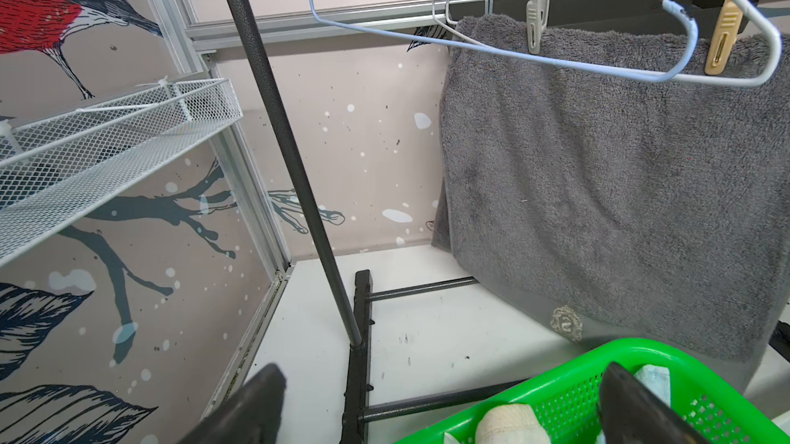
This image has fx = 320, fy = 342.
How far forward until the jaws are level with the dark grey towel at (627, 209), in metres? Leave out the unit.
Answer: 0.254
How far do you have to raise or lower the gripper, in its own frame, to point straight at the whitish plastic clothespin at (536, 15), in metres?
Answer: 0.096 up
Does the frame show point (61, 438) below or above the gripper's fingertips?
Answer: Below.
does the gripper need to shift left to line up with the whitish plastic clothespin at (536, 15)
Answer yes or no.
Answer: No.
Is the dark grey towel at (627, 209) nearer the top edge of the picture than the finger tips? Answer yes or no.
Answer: Yes.
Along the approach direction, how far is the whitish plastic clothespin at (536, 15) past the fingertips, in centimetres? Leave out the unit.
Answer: 31.5
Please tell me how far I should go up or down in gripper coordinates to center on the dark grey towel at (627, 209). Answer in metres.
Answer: 0.087 down
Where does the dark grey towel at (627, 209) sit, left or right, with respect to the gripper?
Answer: right
